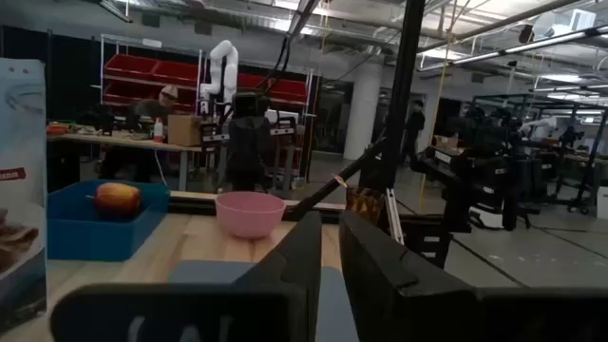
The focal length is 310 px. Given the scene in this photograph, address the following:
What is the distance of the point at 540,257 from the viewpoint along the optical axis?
122.05 inches

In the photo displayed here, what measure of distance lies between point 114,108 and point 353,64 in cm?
342.6

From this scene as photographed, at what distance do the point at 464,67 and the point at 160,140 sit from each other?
4453 millimetres

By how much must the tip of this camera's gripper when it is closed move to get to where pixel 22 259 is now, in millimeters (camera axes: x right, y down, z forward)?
(-321, 75, 224)

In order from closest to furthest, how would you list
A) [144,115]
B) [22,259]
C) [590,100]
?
[22,259] < [144,115] < [590,100]

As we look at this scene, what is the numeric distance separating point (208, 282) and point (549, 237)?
4702 millimetres

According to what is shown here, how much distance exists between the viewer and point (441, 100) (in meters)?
4.79

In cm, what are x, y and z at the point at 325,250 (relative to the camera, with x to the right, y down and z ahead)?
(4.0, 15.9, 64.3)

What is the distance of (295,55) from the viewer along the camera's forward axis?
478.0 cm

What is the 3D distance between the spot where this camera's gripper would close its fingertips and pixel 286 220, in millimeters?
687

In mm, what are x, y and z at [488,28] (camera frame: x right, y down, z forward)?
(2430, -1941, 4050)

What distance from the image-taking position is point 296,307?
40mm

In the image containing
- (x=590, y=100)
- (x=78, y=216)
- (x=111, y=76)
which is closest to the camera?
(x=78, y=216)

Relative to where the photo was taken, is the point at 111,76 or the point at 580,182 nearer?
the point at 111,76

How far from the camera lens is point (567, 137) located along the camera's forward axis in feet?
14.16

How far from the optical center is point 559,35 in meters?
3.83

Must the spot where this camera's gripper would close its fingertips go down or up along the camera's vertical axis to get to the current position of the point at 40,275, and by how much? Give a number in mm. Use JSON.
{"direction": "down", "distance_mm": 98}

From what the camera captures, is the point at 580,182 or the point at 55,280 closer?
the point at 55,280

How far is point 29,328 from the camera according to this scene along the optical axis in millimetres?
342

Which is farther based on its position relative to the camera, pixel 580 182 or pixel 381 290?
pixel 580 182

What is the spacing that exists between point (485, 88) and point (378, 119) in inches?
66.57

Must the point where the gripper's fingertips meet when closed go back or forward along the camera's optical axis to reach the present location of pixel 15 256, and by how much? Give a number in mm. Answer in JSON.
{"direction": "forward", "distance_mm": 218}

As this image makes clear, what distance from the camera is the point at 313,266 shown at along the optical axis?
68mm

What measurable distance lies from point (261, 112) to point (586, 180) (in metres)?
5.54

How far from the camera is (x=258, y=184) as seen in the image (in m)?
0.76

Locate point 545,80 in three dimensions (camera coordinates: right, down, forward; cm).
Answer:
(358.8, -140.3, 455.5)

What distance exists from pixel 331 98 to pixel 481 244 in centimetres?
294.9
